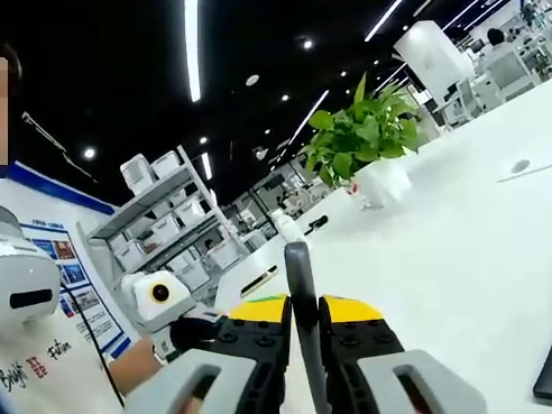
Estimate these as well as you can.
estimated depth of the point at 498,163 = 0.30 m
camera-nearest of the point at 117,229 and the point at 213,111 = the point at 117,229
camera range to the point at 366,25 = 3.12 m
the point at 434,218 camera range = 0.35 m
estimated depth of the point at 452,46 = 3.18 m
estimated 3D distance, the point at 498,163 to the point at 117,229 = 3.12 m
the point at 476,97 camera depth = 1.81 m
